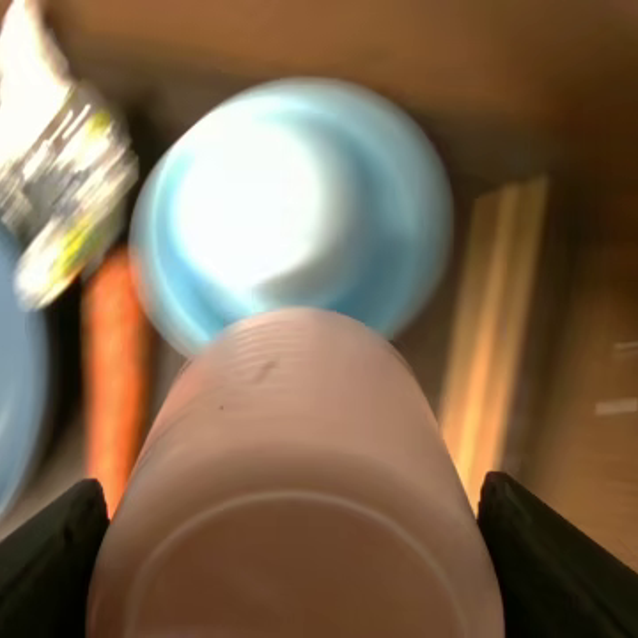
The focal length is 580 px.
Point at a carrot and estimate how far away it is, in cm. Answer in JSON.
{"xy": [116, 328], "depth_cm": 26.6}
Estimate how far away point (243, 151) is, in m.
0.205
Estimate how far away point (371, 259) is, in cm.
24.1
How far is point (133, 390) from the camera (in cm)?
26.8
